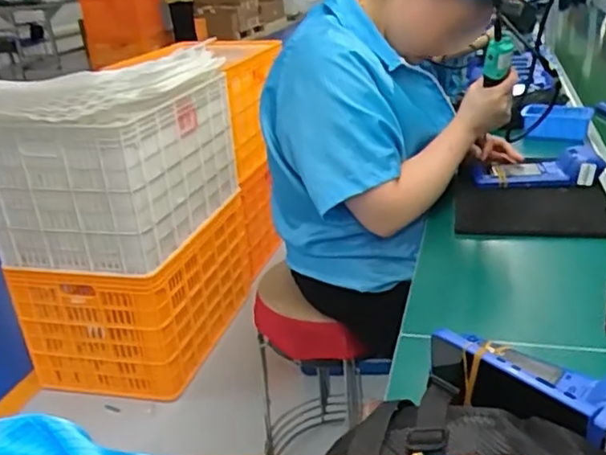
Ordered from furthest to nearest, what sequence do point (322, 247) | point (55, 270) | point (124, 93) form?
point (55, 270), point (124, 93), point (322, 247)

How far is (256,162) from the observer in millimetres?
2301

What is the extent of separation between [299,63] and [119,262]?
0.872 meters

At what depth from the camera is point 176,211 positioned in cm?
171.2

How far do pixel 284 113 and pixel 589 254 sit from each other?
0.505 metres

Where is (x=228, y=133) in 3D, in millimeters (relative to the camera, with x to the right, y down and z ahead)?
(-230, -294, 1987)

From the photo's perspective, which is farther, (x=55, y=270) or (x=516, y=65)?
(x=55, y=270)

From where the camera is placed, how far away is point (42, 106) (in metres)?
1.452

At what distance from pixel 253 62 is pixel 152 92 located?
0.745 meters

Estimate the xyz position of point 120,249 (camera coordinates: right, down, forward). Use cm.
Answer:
(-44.6, 5.4, 160.1)

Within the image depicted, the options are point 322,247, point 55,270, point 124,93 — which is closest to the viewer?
point 322,247

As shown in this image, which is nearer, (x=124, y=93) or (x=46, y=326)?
(x=124, y=93)

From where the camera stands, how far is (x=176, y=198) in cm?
171.1

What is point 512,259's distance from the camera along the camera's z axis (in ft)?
3.030

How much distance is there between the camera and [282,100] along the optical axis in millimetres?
985

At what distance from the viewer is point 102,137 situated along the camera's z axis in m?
1.471

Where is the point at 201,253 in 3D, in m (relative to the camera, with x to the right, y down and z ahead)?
(-0.291, 0.075, 1.867)

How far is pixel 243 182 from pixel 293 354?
3.475 ft

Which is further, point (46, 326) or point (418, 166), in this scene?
point (46, 326)

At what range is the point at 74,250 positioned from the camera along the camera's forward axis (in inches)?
65.10

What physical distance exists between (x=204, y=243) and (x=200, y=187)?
0.169 meters

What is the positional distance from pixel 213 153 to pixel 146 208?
38.4cm

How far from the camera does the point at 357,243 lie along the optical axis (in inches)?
42.39
